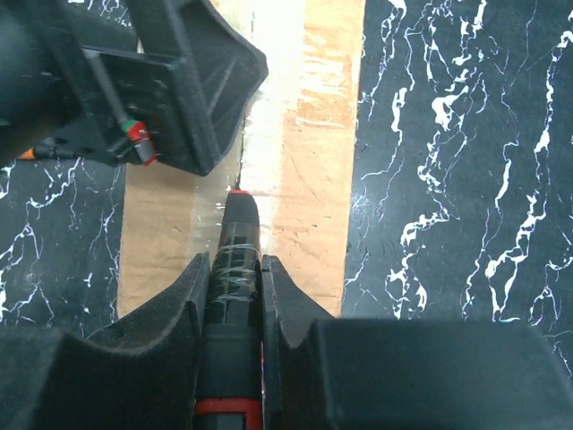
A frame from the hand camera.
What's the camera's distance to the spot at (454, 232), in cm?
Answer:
The spot at (454, 232) sits about 46.6 cm away.
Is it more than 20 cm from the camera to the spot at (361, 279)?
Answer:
yes
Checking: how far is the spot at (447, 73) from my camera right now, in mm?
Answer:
Maybe 469 mm.
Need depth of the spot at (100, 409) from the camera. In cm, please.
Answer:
4.8 cm from the camera.
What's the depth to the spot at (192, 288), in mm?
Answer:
106 mm.
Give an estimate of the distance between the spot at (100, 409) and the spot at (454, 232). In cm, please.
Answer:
My estimate is 47.2 cm.
